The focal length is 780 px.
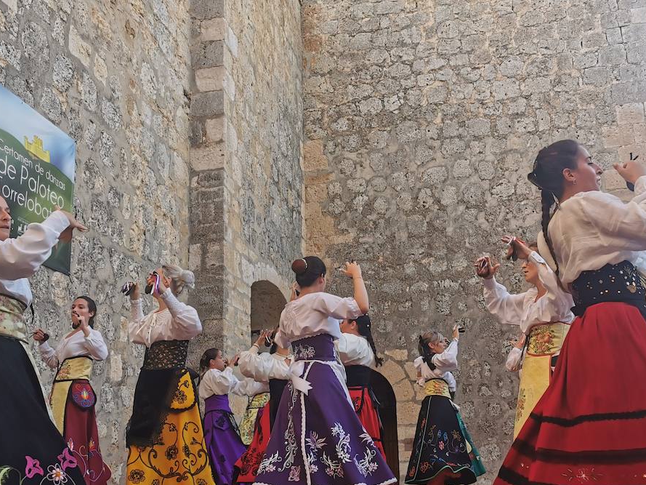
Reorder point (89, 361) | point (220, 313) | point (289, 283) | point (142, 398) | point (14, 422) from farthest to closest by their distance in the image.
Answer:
point (289, 283) → point (220, 313) → point (89, 361) → point (142, 398) → point (14, 422)

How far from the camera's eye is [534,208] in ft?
32.6

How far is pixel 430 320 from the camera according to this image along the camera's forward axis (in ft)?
32.4

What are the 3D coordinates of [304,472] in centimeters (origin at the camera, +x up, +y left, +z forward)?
(-101, 8, 337)

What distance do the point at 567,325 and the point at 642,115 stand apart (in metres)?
6.87

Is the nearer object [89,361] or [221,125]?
[89,361]

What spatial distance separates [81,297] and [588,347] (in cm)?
377

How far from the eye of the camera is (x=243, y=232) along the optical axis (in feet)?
26.8

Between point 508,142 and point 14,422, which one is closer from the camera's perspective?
point 14,422

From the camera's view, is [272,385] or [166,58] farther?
[166,58]

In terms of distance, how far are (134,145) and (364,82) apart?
4914 millimetres

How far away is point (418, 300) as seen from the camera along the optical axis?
392 inches

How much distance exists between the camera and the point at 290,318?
12.1 ft

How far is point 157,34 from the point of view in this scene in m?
7.24

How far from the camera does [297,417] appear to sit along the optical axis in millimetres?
3522

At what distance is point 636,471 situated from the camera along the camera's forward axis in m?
1.96

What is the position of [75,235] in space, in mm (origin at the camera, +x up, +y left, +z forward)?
(47, 1817, 5686)

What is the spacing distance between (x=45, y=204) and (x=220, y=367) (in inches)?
78.4

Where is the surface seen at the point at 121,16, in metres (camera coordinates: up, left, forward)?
(1.89, 1.69, 6.62)

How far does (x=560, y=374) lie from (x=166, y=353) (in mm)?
2055

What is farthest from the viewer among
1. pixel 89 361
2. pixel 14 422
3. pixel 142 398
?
pixel 89 361

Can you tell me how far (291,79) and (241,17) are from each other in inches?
73.1

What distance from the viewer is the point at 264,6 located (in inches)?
377
